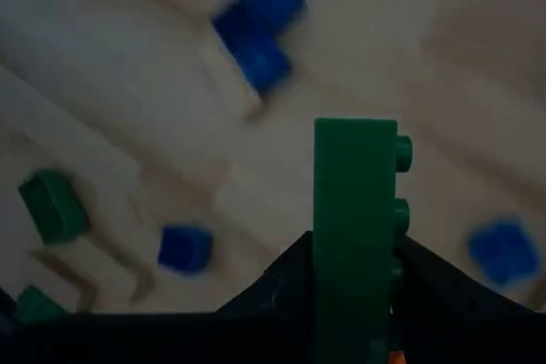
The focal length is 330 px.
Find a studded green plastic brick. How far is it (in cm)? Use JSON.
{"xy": [47, 193], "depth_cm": 29.4}
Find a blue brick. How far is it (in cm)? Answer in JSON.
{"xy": [503, 254], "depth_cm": 20.1}
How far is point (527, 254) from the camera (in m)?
0.20
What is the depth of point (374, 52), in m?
0.24
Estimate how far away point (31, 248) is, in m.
0.33
